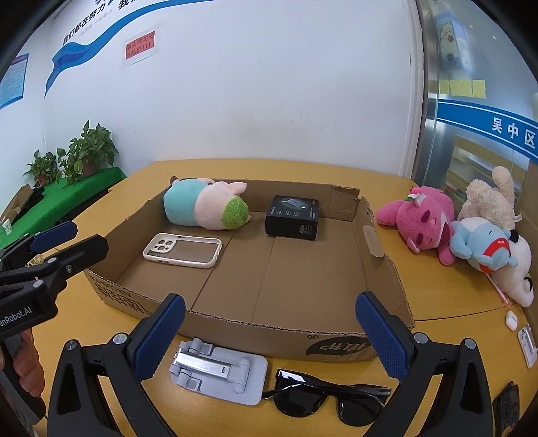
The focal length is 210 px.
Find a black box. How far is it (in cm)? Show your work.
Position in the image: (292, 219)
Opposite edges: (265, 215), (318, 220)
Apparent size = sqrt((318 - 265)**2 + (220 - 215)**2) = 53 px
True size ~ 9.7 cm
Distance = focal length * true size / apparent size = 210 * 9.7 / 53 = 38.4 cm
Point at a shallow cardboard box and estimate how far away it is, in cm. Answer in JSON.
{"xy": [386, 269], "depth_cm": 24.6}
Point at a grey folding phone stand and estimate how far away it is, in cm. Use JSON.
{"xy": [219, 371], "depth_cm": 17.7}
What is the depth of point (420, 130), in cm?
68.9
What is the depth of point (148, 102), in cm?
79.8
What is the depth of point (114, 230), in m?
0.281
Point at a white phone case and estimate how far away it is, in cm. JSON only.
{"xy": [183, 250], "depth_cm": 35.8}
